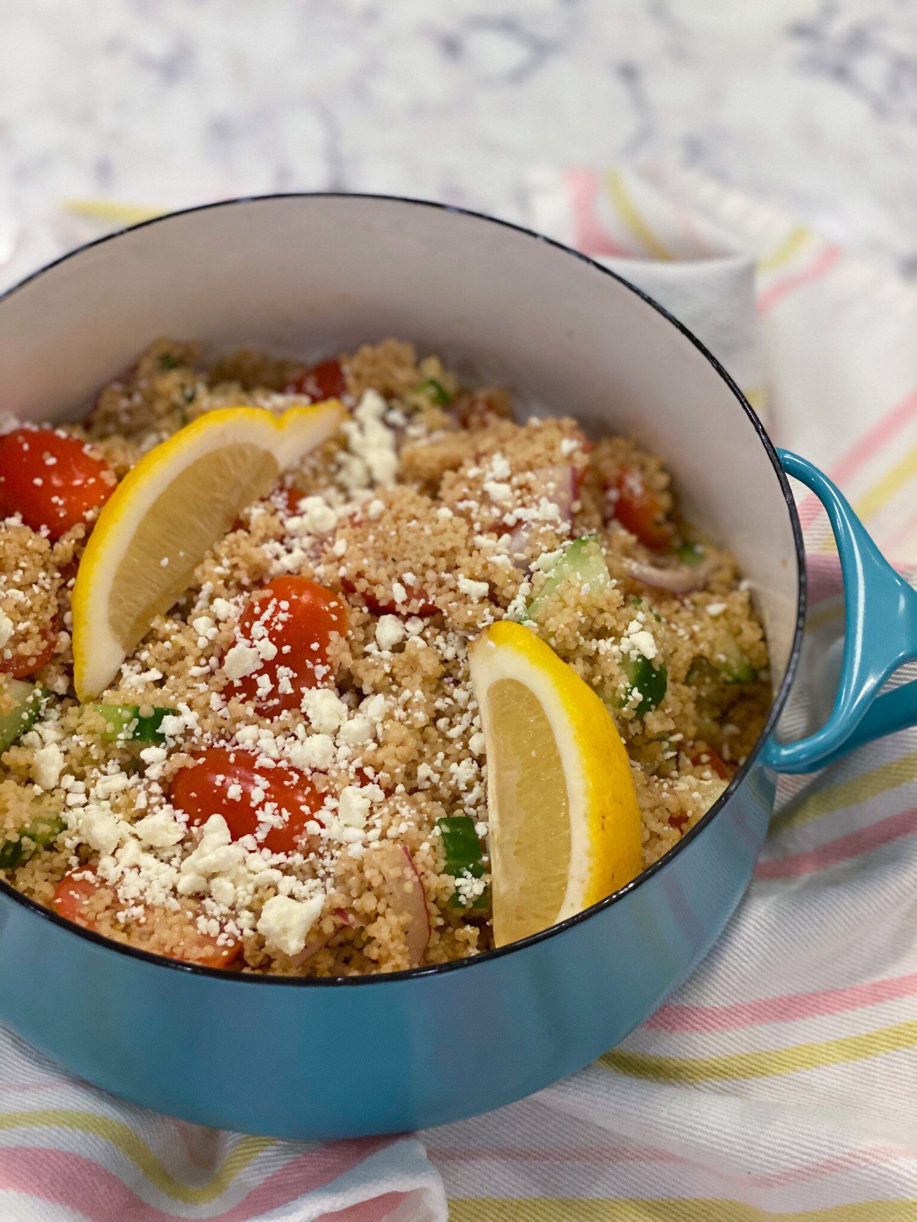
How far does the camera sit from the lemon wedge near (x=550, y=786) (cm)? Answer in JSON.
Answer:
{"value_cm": 39.0}
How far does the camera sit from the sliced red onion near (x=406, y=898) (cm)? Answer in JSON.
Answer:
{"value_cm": 39.2}
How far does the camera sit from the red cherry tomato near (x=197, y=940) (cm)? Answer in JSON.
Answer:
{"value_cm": 38.6}
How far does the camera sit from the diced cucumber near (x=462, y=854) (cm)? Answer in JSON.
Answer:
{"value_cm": 40.1}
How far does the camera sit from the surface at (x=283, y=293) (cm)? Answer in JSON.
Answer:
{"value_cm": 49.8}
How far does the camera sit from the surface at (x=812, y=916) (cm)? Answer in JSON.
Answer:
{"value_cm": 44.5}
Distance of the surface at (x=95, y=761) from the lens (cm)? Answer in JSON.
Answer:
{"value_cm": 41.3}
